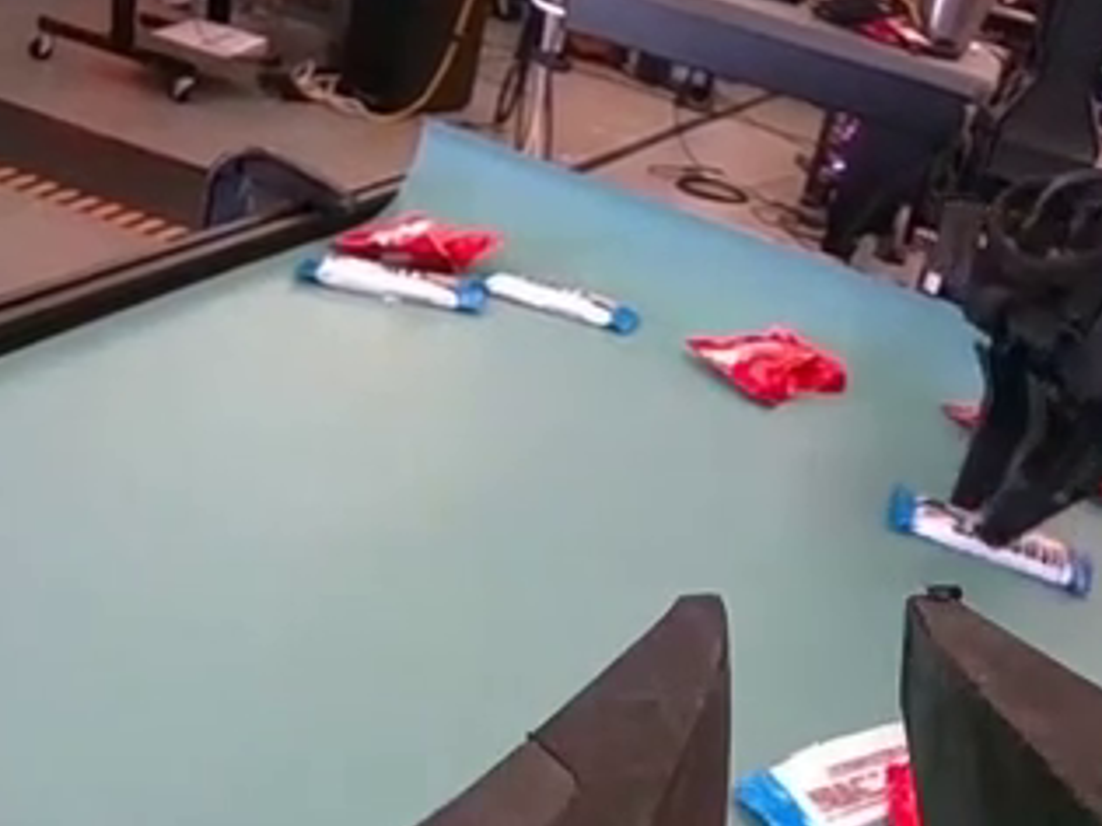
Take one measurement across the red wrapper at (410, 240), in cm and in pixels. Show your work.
Real size ≈ 7.7 cm
Edge pixels: (354, 229), (484, 255)
Apparent size = √((484 - 354)² + (255 - 229)²) = 133 px
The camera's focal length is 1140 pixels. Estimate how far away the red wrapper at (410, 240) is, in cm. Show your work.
Depth = focal length × real size / apparent size = 1140 × 7.7 / 133 = 66.0 cm
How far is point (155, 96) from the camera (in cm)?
380.5
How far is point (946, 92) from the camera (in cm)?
116.4
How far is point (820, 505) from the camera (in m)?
0.507
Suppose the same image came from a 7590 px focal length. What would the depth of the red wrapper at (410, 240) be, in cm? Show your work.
Depth = focal length × real size / apparent size = 7590 × 7.7 / 133 = 439.4 cm
